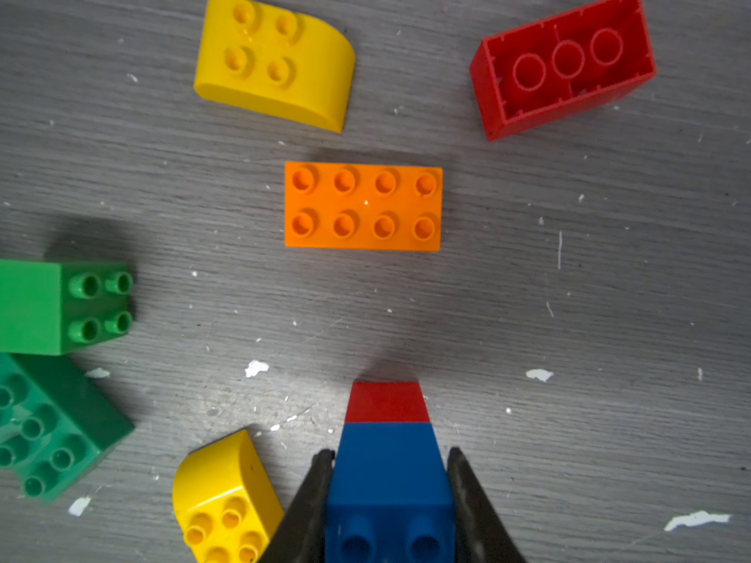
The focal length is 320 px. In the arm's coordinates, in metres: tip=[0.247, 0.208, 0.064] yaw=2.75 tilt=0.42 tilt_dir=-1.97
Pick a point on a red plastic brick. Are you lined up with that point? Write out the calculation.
Red plastic brick: pixel (386, 402)
Going straight down, the gripper lands at: (395, 464)
Gap right in the picture ≈ -0.003 m
Gap up in the picture ≈ 0.006 m
Picture right, in the arm's axes = (cos(yaw), sin(yaw)) = (cos(2.75), sin(2.75)) = (-0.924, 0.382)
Picture up, in the arm's axes = (-sin(yaw), cos(yaw)) = (-0.382, -0.924)
Move = gap right × picture right + gap up × picture up = -0.003 × (-0.924, 0.382) + 0.006 × (-0.382, -0.924) = (0.000, -0.007) m
Goal = tip + move = (0.247, 0.208) + (0.000, -0.007) = (0.247, 0.201) m
Distance to move = √(0.000² + (-0.007)²) = 0.007 m
Lined up (within 0.02 m)? 0.007 < 0.02, so yes
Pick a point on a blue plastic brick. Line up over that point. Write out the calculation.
Blue plastic brick: pixel (391, 467)
Going straight down, the gripper lands at: (395, 464)
Gap right in the picture ≈ -0.001 m
Gap up in the picture ≈ 0.005 m
Picture right, in the arm's axes = (cos(yaw), sin(yaw)) = (cos(2.75), sin(2.75)) = (-0.924, 0.382)
Picture up, in the arm's axes = (-sin(yaw), cos(yaw)) = (-0.382, -0.924)
Move = gap right × picture right + gap up × picture up = -0.001 × (-0.924, 0.382) + 0.005 × (-0.382, -0.924) = (-0.001, -0.005) m
Goal = tip + move = (0.247, 0.208) + (-0.001, -0.005) = (0.246, 0.203) m
Distance to move = √((-0.001)² + (-0.005)²) = 0.005 m
Lined up to begin with (within 0.02 m)? 0.005 < 0.02, so yes
